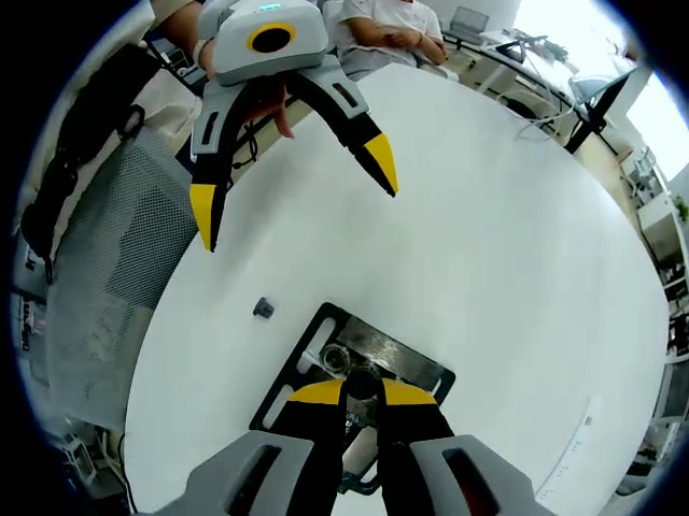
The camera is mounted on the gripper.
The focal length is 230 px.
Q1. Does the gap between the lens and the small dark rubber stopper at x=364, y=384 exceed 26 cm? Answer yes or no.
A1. No

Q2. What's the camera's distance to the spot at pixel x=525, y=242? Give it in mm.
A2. Estimated at 215 mm.

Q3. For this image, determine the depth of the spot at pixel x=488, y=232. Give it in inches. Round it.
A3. Its depth is about 9 in.

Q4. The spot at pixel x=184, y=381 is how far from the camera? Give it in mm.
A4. Close to 176 mm.

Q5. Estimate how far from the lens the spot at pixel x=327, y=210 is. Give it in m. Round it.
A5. Close to 0.23 m.

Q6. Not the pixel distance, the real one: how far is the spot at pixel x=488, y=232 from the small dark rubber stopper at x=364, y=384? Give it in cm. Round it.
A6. About 20 cm.

